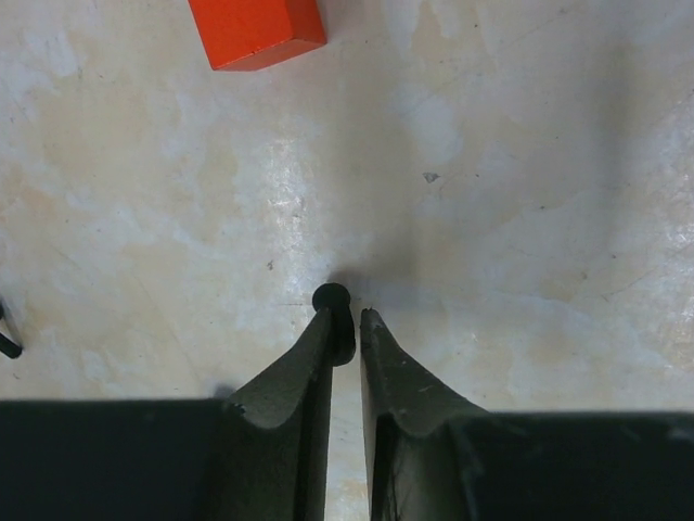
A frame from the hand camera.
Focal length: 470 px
With the spot at [321, 210] set to zero depth, the spot at [214, 303] sits at 2.6 centimetres.
A straight line from the spot at [321, 210] to the spot at [75, 169] would be 9.7 centimetres long.
Between the spot at [85, 188] and the spot at [243, 358], the distance is 8.8 centimetres.
The straight-line distance between the spot at [184, 355] and the spot at [214, 303] is 3.1 centimetres.
The distance from the camera to the spot at [62, 163] is 17.5 centimetres.
